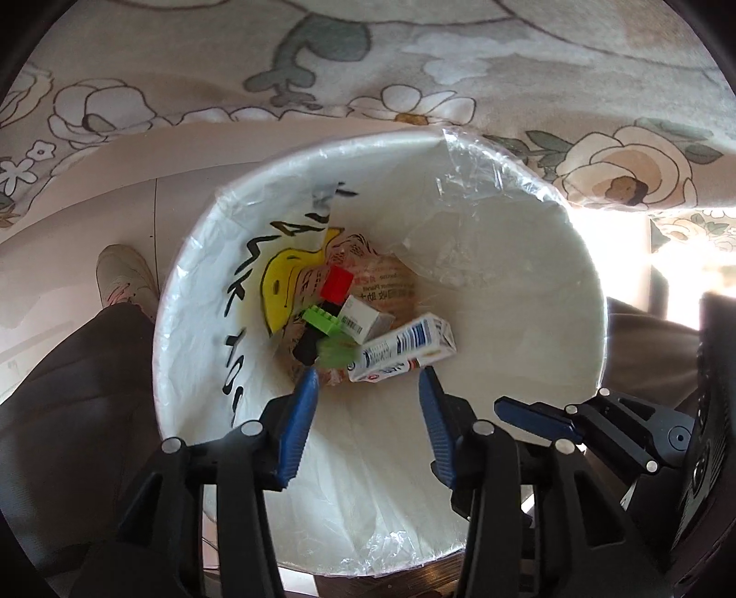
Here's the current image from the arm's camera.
(1) From the camera, how far is the point at [186, 434]?
a) 3.4 inches b) 2.0 inches
Solution: a
(2) How far from the camera would you say the point at [467, 444] is?
a) 1.7 inches b) 2.9 inches
Solution: b
(3) Which lies at a shorter distance from the camera: the point at [433, 172] or the point at [413, 439]?
a) the point at [413, 439] b) the point at [433, 172]
Solution: b
